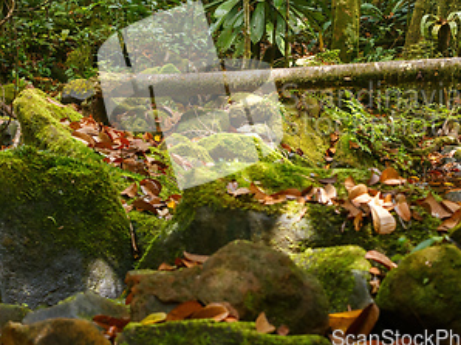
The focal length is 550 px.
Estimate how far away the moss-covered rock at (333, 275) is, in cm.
205.4
